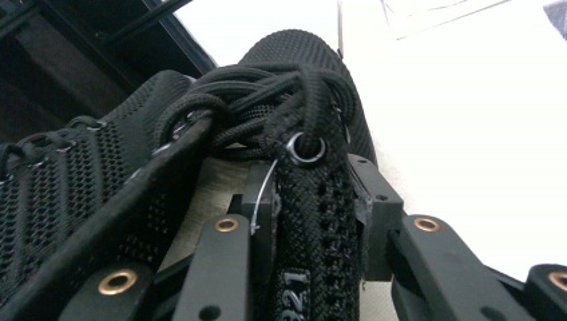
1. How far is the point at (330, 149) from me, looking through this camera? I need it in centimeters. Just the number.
8.2
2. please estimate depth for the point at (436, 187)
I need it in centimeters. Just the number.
33.9
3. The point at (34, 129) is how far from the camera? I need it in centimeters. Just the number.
107.3
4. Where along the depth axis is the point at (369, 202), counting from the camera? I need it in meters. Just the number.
0.079
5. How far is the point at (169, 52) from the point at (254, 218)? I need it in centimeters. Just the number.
143.1
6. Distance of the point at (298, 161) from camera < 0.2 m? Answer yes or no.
yes
